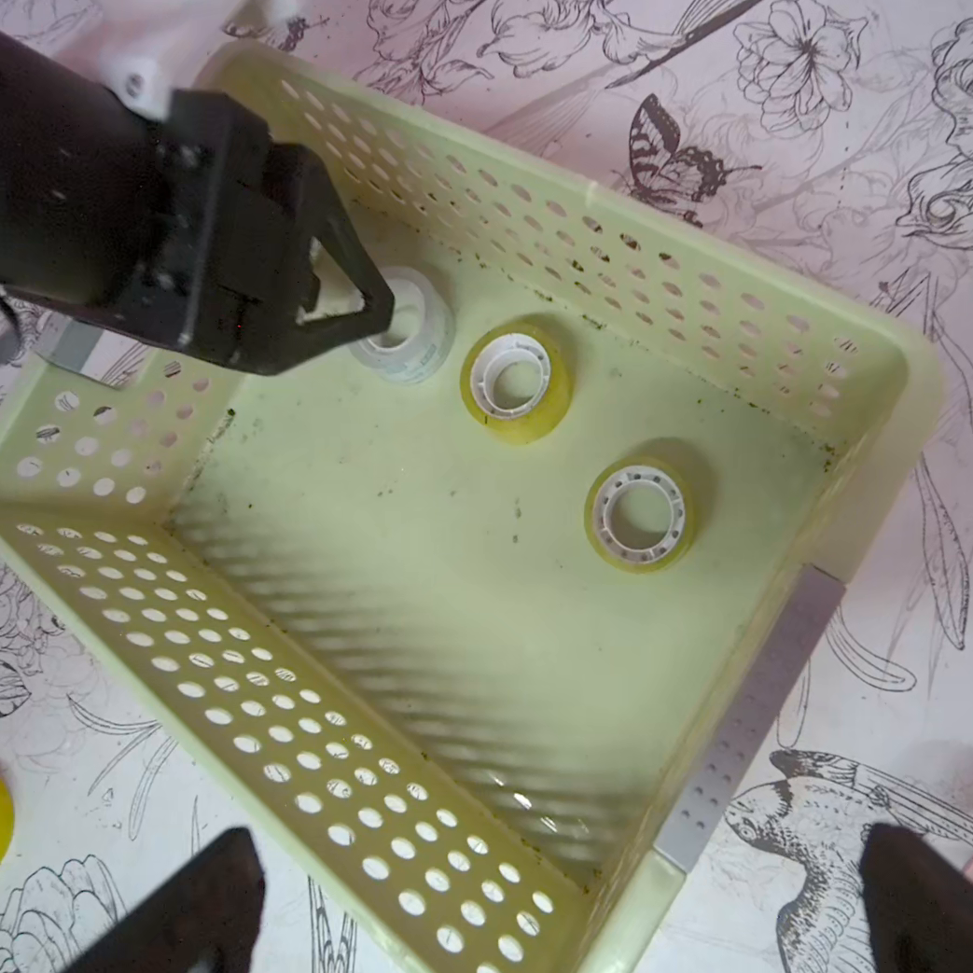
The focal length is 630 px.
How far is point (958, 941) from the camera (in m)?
0.076
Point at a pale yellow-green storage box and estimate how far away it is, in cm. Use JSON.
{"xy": [483, 715], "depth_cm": 26.3}
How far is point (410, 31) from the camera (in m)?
0.337
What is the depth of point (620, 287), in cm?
23.8
